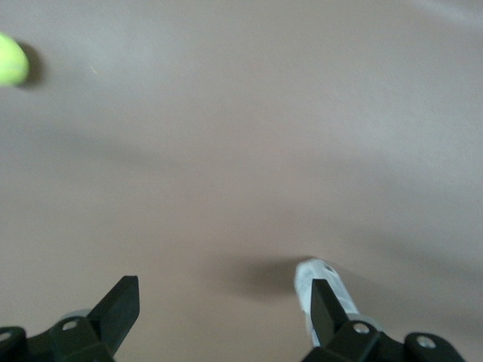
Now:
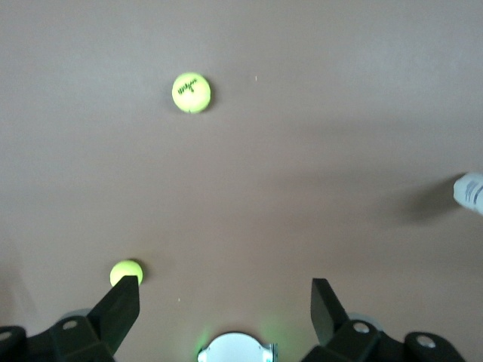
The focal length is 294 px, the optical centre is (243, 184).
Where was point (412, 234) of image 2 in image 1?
[241, 308]
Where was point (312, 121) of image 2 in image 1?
[149, 142]
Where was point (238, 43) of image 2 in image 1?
[78, 19]
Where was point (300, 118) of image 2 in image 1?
[137, 134]
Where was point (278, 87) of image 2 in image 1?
[117, 89]
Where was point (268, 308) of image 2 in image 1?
hidden
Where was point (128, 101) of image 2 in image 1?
out of view
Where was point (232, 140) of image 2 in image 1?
[50, 133]
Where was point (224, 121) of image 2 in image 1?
[44, 106]
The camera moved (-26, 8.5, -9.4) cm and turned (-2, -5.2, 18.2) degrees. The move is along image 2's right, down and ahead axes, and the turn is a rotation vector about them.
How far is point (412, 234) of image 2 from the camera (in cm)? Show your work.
In image 1: (241, 308)
Lens distortion: small
Corrected for the turn = (241, 308) rotated by (2, 5.2, -18.2) degrees = (304, 288)
Parallax in x = 304 - 412 = -108 px
Pixels from centre = 304 - 243 = 61 px
Depth = (focal length * move right - pixels from centre * move ahead) / parallax = (294 * (-26) - 61 * (-9.4)) / (-108) = (-7644 - (-573.4)) / (-108) = -7070.6 / (-108) = 65.5 cm
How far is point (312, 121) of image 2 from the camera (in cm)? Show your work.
In image 1: (149, 142)
Lens distortion: small
Corrected for the turn = (149, 142) rotated by (2, 5.2, -18.2) degrees = (167, 160)
Parallax in x = 167 - 312 = -145 px
Pixels from centre = 167 - 243 = -76 px
Depth = (focal length * move right - pixels from centre * move ahead) / parallax = (294 * (-26) - (-76) * (-9.4)) / (-145) = (-7644 - 714.4) / (-145) = -8358.4 / (-145) = 57.6 cm
